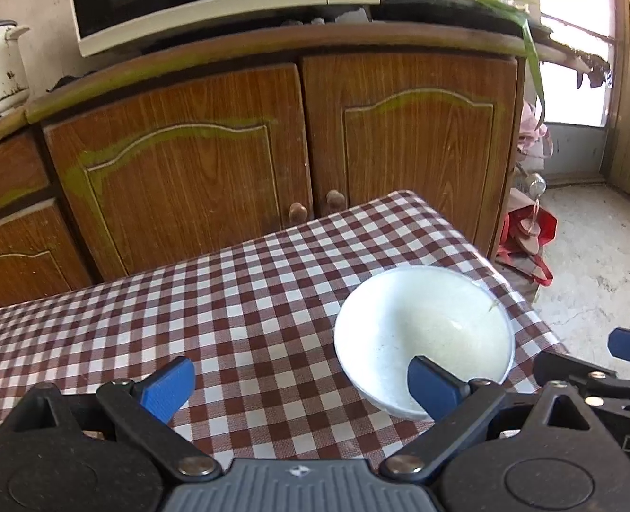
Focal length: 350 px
1. distance camera the spot at pixel 597,246
Options: 1056 millimetres | 2126 millimetres | 4280 millimetres
1056 millimetres
2. What is the depth value of the spot at pixel 492,48?
Options: 424 millimetres | 645 millimetres
424 millimetres
3. How far back from the lens is the spot at pixel 534,108?
Options: 472 millimetres | 731 millimetres
731 millimetres
4. Tell me the distance between the camera and the spot at pixel 520,115.
Options: 512 millimetres | 290 millimetres | 164 millimetres
512 millimetres
5. The spot at pixel 130,129 and the spot at pixel 359,416: which is further from the camera?
Options: the spot at pixel 130,129 | the spot at pixel 359,416
the spot at pixel 130,129
6. Can you tell how far the spot at pixel 444,57 is from the camera?
Options: 434 millimetres | 229 millimetres | 63 millimetres | 121 millimetres
434 millimetres
7. Based on this photo, what's the distance between the spot at pixel 359,416 and the spot at pixel 520,115?
Options: 563 millimetres | 383 millimetres
563 millimetres
8. In three-dimensional space, how far apart are the spot at pixel 492,48 and the spot at pixel 444,57?
Options: 88 millimetres | 158 millimetres
88 millimetres
